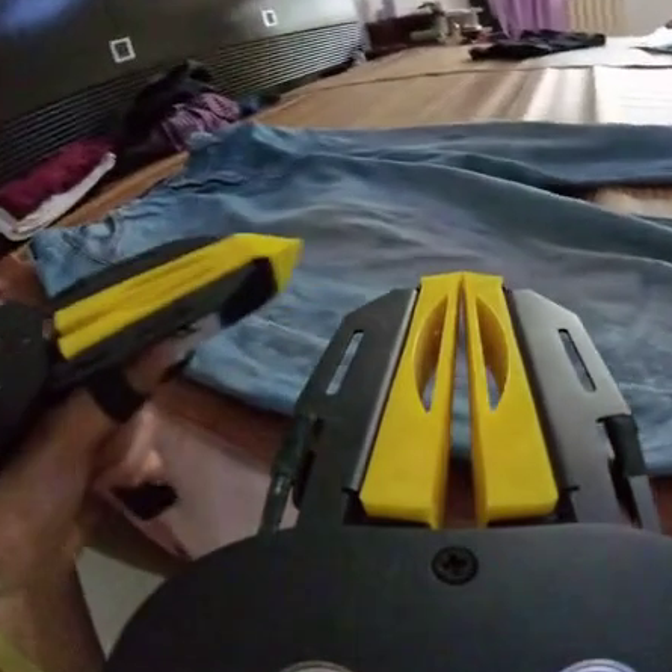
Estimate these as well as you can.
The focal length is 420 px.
1. Could you tell me how far apart the spot at pixel (260,331) and the spot at pixel (573,0) really are? Give it in cm. Reply in plain English.
Roughly 460.5 cm.
2. Give me the depth of the spot at pixel (260,331). Give it in cm. Reply in plain English.
The spot at pixel (260,331) sits about 34.5 cm away.
3. Give the depth of the spot at pixel (243,348) relative to the camera. Give it in cm. Reply in plain English.
I'd say 33.7 cm.
4. How far apart, point to point, are the spot at pixel (650,58) and the spot at pixel (618,304)? Give it in cm. Reply in plain English.
They're about 116.4 cm apart.
5. So how far away from us is the spot at pixel (618,304) in this picture? Give it in cm. Reply in plain English.
Around 24.7 cm.
6. please estimate depth for the spot at pixel (382,95)
Give it in cm. Reply in plain English.
That's 96.1 cm.
7. depth from camera for the spot at pixel (564,91)
Give it in cm. Reply in plain English.
67.0 cm, roughly.
8. Find which of the spot at pixel (573,0) and the spot at pixel (650,58) lies farther from the camera. Reply in plain English.
The spot at pixel (573,0).
